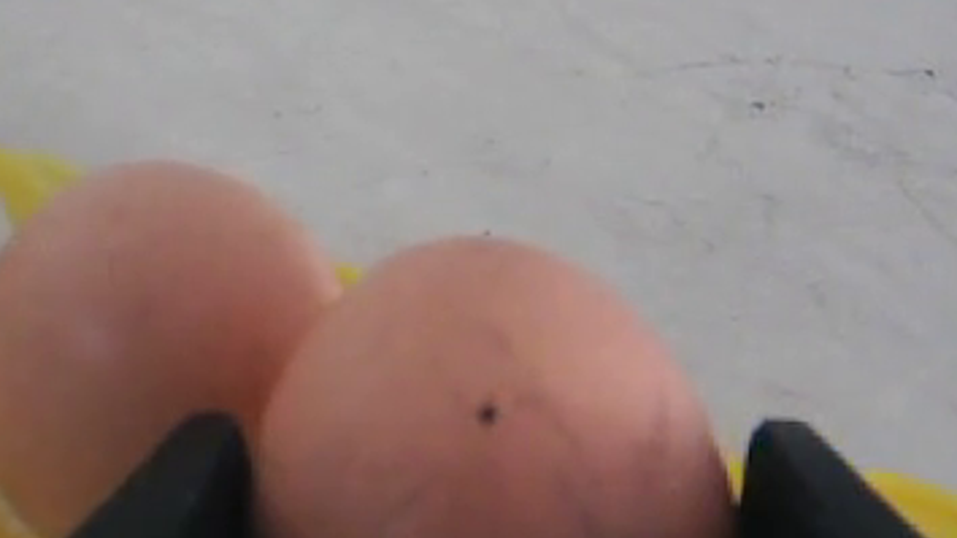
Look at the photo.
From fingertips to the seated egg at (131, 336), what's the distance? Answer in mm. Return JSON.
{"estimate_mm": 42}

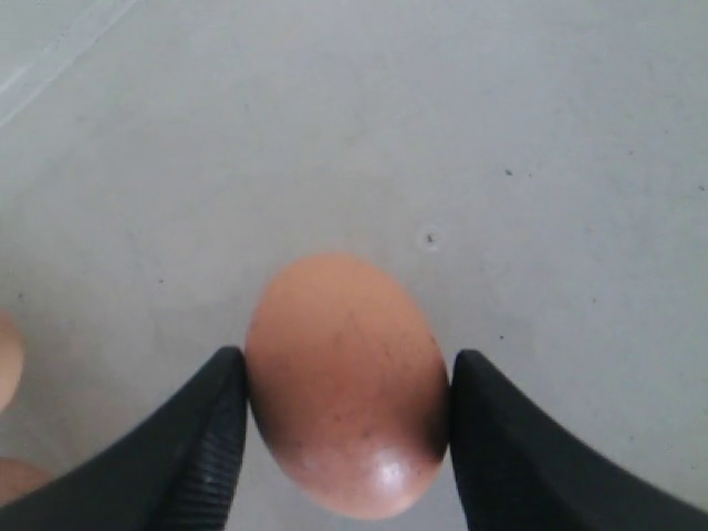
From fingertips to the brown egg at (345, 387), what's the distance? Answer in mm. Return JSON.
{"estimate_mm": 16}

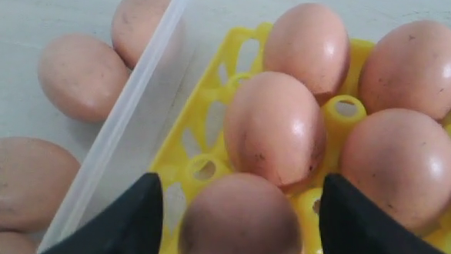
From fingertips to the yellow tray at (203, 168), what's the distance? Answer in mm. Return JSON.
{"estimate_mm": 32}

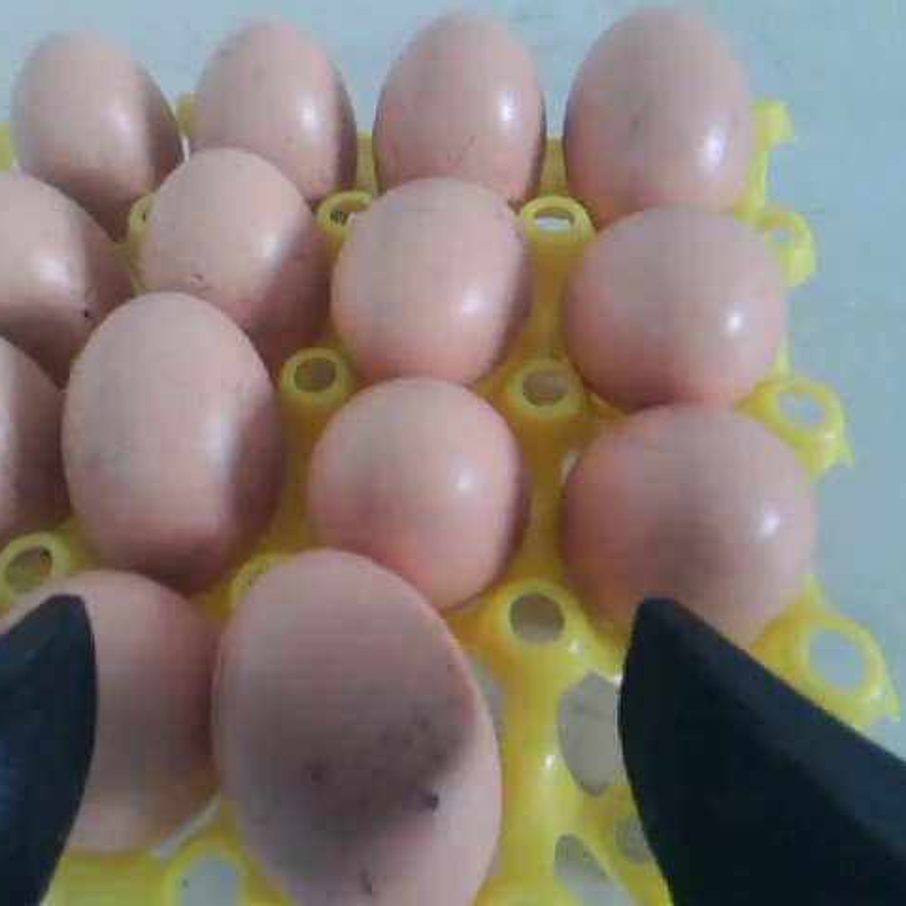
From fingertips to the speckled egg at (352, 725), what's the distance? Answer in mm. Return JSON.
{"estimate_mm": 16}

